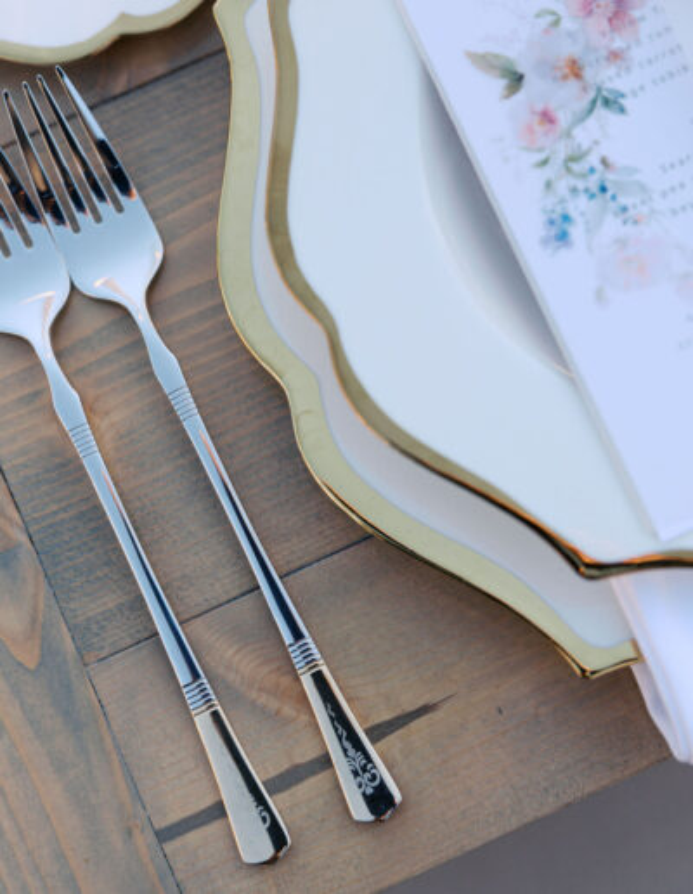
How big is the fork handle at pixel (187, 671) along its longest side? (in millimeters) 128mm
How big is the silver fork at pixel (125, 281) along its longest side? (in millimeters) 198mm
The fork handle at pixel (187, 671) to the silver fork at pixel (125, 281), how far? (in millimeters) 96mm
